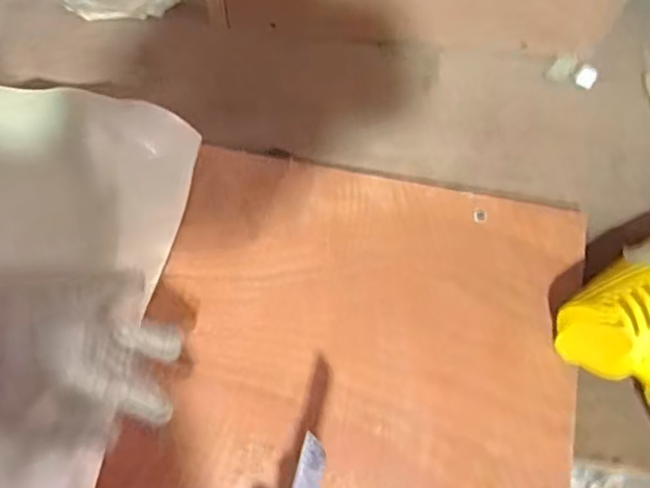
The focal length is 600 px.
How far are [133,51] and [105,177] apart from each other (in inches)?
8.97

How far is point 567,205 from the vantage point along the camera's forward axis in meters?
0.590

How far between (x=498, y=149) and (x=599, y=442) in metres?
0.285

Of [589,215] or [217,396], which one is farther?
[589,215]

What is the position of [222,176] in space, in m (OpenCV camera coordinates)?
(-0.102, -0.064, 0.586)

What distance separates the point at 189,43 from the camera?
2.181 ft

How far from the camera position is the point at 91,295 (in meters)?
0.425

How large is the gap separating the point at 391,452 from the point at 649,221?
1.073ft

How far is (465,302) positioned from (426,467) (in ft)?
0.484

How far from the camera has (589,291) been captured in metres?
0.495

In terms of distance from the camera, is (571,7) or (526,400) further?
(571,7)

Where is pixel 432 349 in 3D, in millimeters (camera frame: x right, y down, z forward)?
(92, 93, 521)

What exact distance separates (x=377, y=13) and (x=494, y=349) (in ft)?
1.167

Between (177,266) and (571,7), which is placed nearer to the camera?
(177,266)

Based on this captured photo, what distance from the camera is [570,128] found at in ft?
2.068

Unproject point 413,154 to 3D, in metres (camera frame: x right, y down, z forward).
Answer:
(0.086, -0.086, 0.615)

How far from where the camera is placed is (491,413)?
502mm

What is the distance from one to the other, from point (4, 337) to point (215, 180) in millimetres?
270

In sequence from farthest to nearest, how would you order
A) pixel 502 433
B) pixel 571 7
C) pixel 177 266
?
pixel 571 7
pixel 177 266
pixel 502 433

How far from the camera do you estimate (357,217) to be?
572mm

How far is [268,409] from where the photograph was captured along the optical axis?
1.631 ft

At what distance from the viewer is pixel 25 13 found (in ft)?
2.236

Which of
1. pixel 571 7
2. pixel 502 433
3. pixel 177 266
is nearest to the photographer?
pixel 502 433
